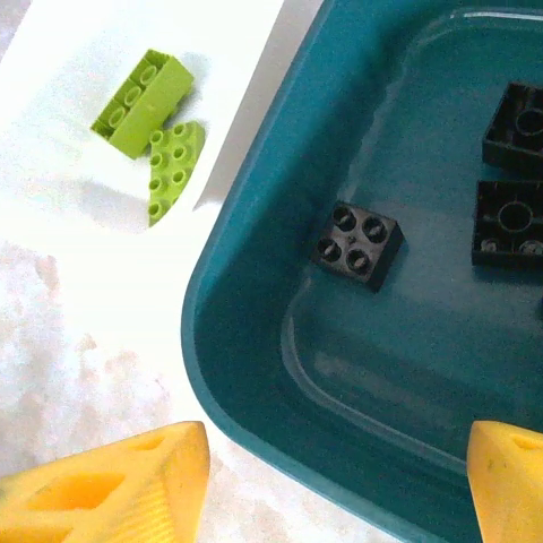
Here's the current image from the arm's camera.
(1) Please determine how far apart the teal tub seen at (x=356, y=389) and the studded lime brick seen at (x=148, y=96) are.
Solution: About 20 centimeters.
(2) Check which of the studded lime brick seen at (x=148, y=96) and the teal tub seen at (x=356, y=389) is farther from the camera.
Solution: The studded lime brick.
